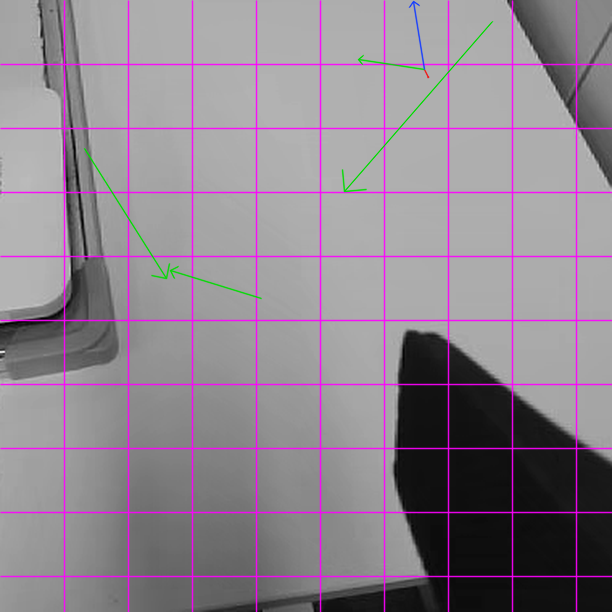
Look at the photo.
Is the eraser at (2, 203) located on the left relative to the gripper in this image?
Yep.
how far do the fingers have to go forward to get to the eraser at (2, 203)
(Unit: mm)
236 mm.
